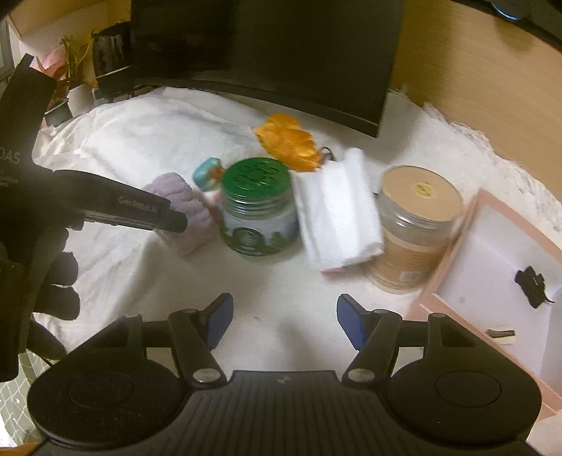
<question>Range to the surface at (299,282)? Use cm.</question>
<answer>25.1 cm</answer>
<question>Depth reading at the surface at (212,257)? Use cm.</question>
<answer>26.6 cm</answer>
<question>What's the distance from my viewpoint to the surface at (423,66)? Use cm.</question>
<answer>29.3 cm</answer>
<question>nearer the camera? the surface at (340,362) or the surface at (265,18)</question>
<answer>The surface at (340,362)</answer>
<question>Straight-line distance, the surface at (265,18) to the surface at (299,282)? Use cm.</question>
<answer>35.5 cm</answer>
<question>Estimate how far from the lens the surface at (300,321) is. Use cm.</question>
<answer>22.4 cm</answer>
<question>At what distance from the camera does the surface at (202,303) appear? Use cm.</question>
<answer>23.1 cm</answer>
